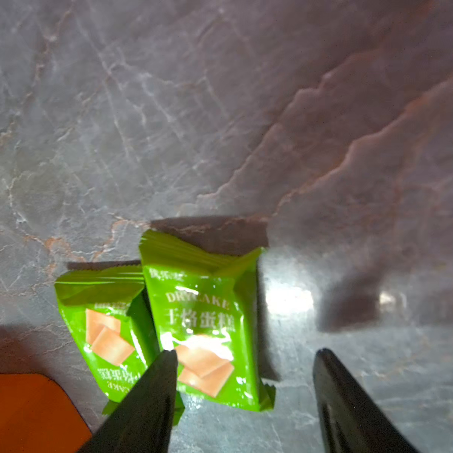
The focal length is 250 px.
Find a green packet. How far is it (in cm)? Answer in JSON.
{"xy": [202, 287], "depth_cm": 9.4}
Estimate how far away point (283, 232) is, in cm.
9.5
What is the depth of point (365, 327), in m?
0.099
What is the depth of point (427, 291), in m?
0.088
